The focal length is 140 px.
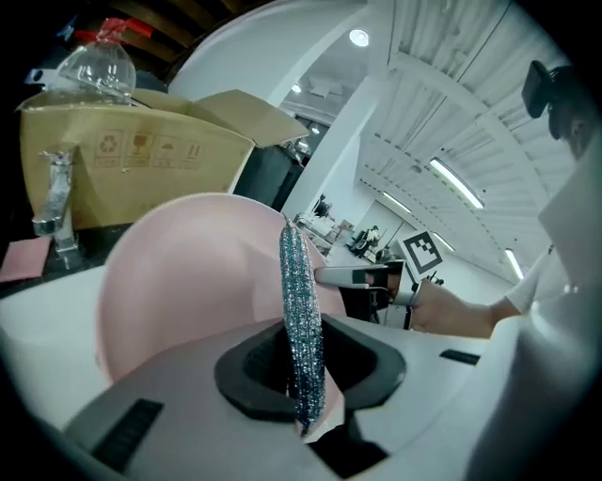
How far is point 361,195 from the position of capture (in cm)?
476.1

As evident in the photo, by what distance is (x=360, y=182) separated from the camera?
4674 mm

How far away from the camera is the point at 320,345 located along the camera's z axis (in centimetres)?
7.6

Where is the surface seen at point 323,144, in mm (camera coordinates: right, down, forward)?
(195, -977, 1241)

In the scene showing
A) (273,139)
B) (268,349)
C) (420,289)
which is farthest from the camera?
(273,139)

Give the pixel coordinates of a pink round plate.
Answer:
(187, 282)

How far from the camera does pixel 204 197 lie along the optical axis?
0.382 ft

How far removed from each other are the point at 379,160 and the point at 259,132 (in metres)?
3.834

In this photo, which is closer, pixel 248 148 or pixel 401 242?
pixel 401 242

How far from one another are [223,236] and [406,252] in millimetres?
227

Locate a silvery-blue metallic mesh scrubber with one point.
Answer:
[298, 291]

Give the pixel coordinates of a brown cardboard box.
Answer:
(142,160)

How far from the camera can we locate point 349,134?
116.2 centimetres

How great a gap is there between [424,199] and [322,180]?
149.09 inches

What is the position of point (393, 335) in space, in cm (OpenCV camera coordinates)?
(4.7, 5.0, 5.9)

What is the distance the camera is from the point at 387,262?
0.176 metres

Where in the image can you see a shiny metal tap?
[55, 201]

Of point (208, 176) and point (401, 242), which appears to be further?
point (208, 176)

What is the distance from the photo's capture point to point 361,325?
0.254ft

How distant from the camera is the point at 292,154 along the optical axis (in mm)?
998

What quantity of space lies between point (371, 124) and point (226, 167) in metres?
3.023
